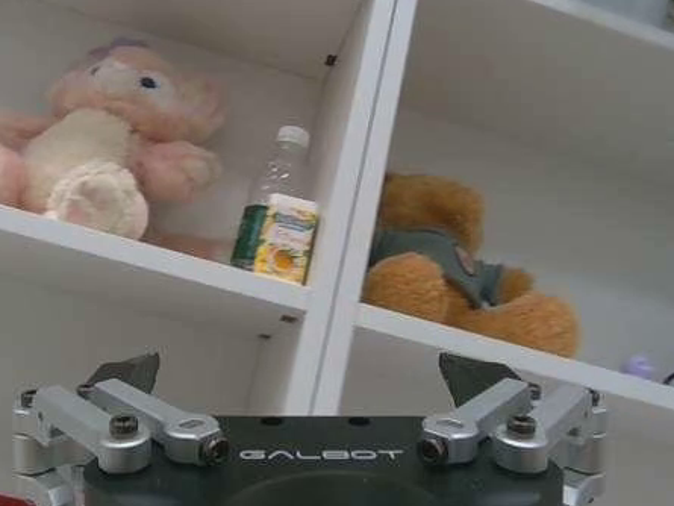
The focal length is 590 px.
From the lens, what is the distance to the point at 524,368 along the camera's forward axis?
48.3 cm

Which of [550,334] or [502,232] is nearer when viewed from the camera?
[550,334]

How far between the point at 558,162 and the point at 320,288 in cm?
51.0

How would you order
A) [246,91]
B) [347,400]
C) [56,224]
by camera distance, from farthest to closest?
[246,91] → [347,400] → [56,224]

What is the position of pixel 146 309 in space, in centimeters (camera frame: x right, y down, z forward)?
(-20.3, 6.0, 61.5)

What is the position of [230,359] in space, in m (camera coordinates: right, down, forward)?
(-0.118, 0.118, 0.654)

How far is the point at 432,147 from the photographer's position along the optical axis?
78.6 cm

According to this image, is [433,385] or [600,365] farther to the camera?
[600,365]

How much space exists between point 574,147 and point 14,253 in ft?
2.25

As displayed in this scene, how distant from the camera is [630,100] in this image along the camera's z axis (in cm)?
69.5

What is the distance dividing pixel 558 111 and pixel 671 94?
11.6cm

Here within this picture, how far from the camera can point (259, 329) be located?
22.78 inches

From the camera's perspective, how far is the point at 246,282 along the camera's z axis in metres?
0.44

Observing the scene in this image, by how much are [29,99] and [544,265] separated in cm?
66.9

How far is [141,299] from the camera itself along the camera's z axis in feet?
1.83

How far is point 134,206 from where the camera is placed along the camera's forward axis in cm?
45.1

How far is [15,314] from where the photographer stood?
0.60 m

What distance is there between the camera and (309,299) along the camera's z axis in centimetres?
44.8

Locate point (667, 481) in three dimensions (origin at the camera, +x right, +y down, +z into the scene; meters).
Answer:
(0.388, 0.270, 0.756)

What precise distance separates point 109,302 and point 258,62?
354 mm

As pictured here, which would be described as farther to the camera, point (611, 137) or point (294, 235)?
point (611, 137)

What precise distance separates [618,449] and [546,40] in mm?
484

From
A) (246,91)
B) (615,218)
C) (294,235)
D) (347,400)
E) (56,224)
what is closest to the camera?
(56,224)
